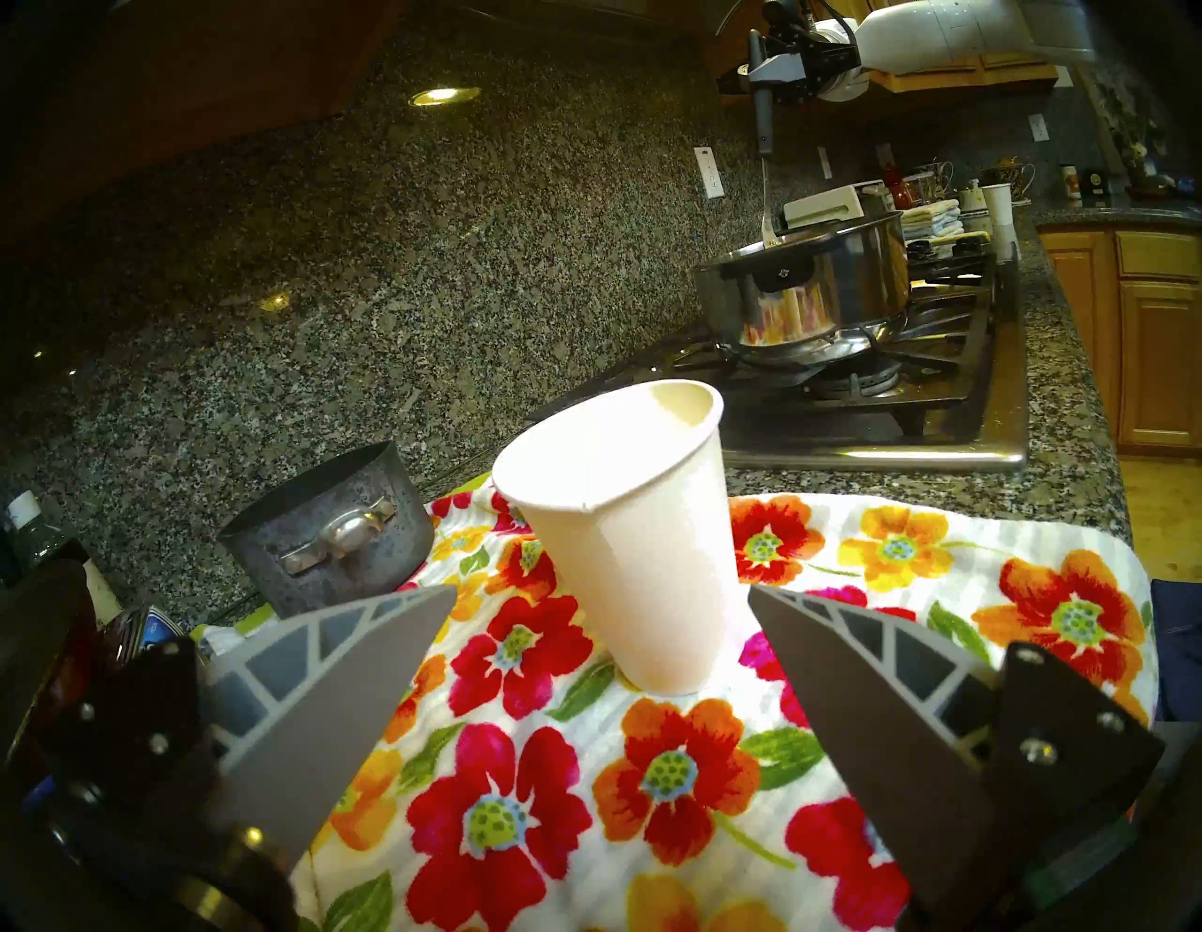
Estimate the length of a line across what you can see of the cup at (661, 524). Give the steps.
Physical size ≈ 10.7 cm
Endpoints: (583, 401), (727, 627)
Size in pixels = √((727 − 583)² + (627 − 401)²) = 268 px
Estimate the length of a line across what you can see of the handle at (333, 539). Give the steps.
Physical size ≈ 8.7 cm
Endpoints: (283, 566), (396, 507)
Size in pixels = √((396 − 283)² + (566 − 507)²) = 127 px
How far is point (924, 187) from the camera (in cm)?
126.6
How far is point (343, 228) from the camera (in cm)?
48.0
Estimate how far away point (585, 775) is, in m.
0.16
